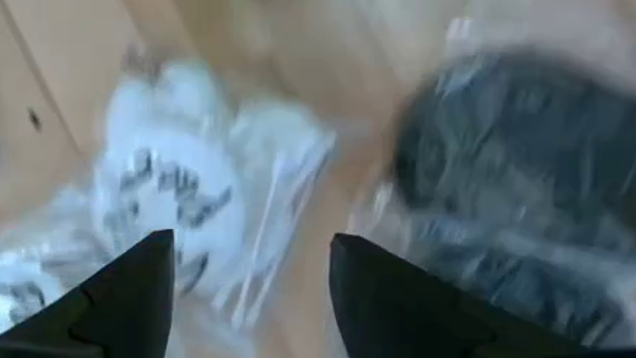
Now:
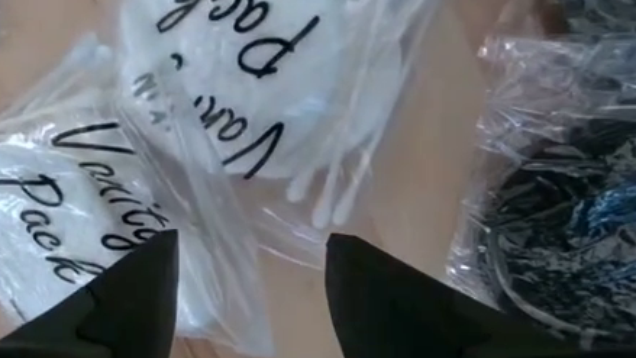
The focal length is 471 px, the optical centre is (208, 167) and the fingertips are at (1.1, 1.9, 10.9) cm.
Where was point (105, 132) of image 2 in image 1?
[79, 255]
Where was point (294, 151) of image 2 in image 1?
[217, 275]
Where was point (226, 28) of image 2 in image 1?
[170, 191]
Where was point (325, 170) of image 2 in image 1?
[239, 286]
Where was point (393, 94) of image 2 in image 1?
[287, 236]
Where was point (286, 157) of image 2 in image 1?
[211, 279]
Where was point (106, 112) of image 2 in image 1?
[81, 241]
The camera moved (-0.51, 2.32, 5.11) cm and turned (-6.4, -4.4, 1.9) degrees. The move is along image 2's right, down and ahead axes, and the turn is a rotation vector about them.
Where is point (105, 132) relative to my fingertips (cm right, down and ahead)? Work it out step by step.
Match in image 1: (79, 255)
Lens distortion: small
Corrected for the turn = (79, 255) rotated by (6.4, 4.4, -1.9) degrees = (121, 204)
Disparity in y = 204 − 132 = 72 px
Pixels from centre = 204 − 167 = 37 px
Depth = (focal length × move down − pixels from centre × move ahead) / disparity = (471 × 2.32 − 37 × 5.11) / 72 = (1092.72 − 189.07) / 72 = 903.65 / 72 = 12.6 cm
Right of the camera = (x − centre x) × depth / focal length = (105 − 208) × 12.6 / 471 = -2.8 cm
Down from the camera = (y − centre y) × depth / focal length = (132 − 167) × 12.6 / 471 = -0.9 cm
From the fingertips = (right, down, depth) − fingertips = (-2.8, -0.9, 12.6) − (1.1, 1.9, 10.9) = (-3.9, -2.8, 1.7) cm
Between the fingers? no
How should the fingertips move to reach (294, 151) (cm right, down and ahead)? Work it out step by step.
Match in image 1: (217, 275)
Lens distortion: small
Corrected for the turn = (217, 275) rotated by (6.4, 4.4, -1.9) degrees = (255, 220)
Disparity in y = 220 − 151 = 69 px
Pixels from centre = 220 − 167 = 53 px
Depth = (focal length × move down − pixels from centre × move ahead) / disparity = (471 × 2.32 − 53 × 5.11) / 69 = (1092.72 − 270.83) / 69 = 821.89 / 69 = 11.9 cm
Right of the camera = (x − centre x) × depth / focal length = (294 − 208) × 11.9 / 471 = 2.2 cm
Down from the camera = (y − centre y) × depth / focal length = (151 − 167) × 11.9 / 471 = -0.4 cm
From the fingertips = (right, down, depth) − fingertips = (2.2, -0.4, 11.9) − (1.1, 1.9, 10.9) = (1.1, -2.3, 1.0) cm
Between the fingers? no
